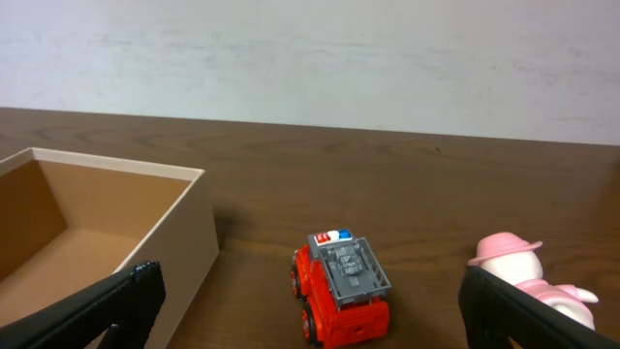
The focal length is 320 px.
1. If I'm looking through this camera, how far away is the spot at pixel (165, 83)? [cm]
59.8
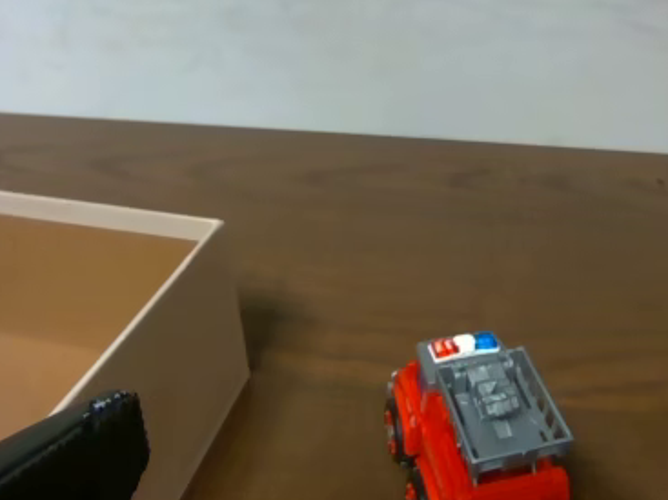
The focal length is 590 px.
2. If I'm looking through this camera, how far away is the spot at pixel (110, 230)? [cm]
31.3
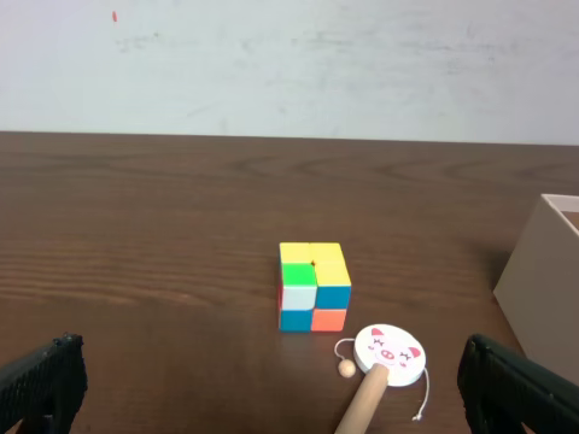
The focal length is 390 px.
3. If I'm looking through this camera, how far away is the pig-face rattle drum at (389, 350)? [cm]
28.5
